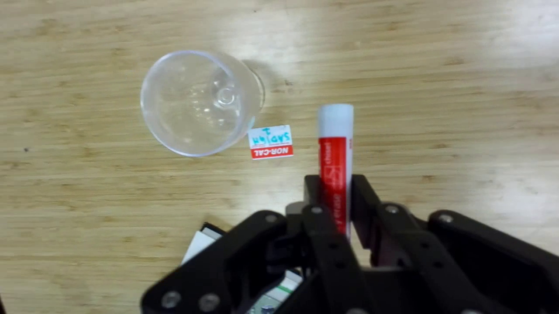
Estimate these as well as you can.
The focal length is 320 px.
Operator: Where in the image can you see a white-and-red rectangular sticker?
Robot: (271, 142)
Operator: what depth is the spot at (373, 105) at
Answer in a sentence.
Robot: It's about 35.4 centimetres away.
